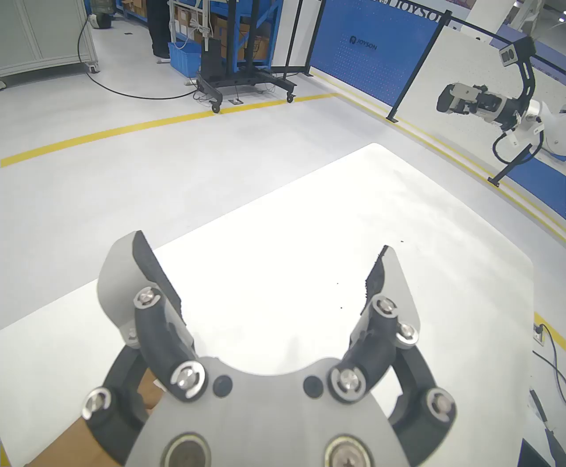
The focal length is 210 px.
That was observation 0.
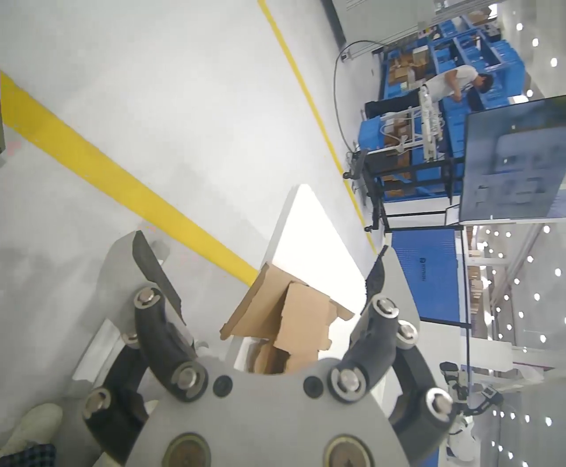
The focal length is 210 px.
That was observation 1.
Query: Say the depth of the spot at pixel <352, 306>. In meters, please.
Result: The spot at pixel <352, 306> appears at a camera distance of 0.48 metres.
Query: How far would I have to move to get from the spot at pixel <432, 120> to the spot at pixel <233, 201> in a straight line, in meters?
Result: The Euclidean distance from the spot at pixel <432, 120> to the spot at pixel <233, 201> measures 2.58 metres.
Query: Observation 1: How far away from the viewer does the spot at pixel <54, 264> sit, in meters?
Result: The photo places the spot at pixel <54, 264> at a depth of 0.53 metres.
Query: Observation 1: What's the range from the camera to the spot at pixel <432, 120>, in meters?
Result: The spot at pixel <432, 120> has a depth from the camera of 2.24 metres.
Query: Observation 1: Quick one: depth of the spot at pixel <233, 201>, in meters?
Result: The spot at pixel <233, 201> is at a depth of 1.03 metres.
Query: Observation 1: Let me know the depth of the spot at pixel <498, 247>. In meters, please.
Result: The depth of the spot at pixel <498, 247> is 3.86 metres.
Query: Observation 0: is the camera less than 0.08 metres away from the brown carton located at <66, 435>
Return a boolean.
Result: False
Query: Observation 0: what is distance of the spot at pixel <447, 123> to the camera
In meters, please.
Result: The z-distance from the camera to the spot at pixel <447, 123> is 2.32 metres.
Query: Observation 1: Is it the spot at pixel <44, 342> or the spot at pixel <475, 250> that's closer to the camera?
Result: Looking at the spot at pixel <44, 342> and the spot at pixel <475, 250>, what sits nearer the lens is the spot at pixel <44, 342>.
